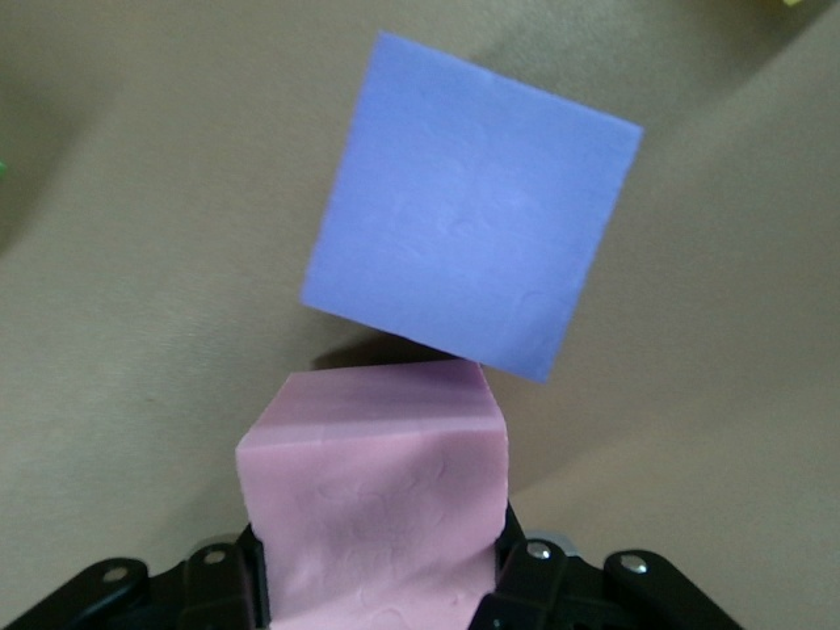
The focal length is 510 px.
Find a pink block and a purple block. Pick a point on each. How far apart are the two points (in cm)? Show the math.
Pink block: at (372, 466), depth ≈ 11.0 cm
Purple block: at (479, 180), depth ≈ 10.4 cm
Difference across the image ≈ 6.4 cm
Depth difference = 11.0 - 10.4 = 0.6 cm
Total distance = √(difference across the image² + depth difference²) = √(6.4² + 0.6²) = 6.4 cm
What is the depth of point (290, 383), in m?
0.153
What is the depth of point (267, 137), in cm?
16.3
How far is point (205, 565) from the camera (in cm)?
10.9
